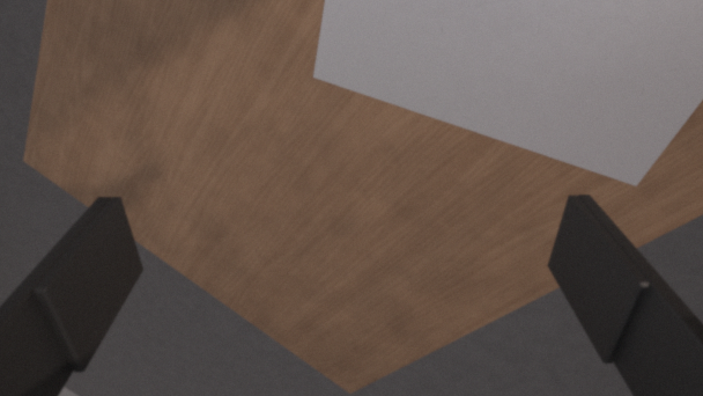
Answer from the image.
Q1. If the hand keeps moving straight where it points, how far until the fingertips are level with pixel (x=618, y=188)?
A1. Approx. 21.7 centimetres

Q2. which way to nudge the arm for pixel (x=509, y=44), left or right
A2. Right

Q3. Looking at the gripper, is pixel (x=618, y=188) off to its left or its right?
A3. Right

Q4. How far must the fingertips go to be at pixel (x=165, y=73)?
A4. Approx. 41.2 centimetres

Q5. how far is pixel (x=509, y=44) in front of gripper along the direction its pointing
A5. Approx. 24.5 centimetres

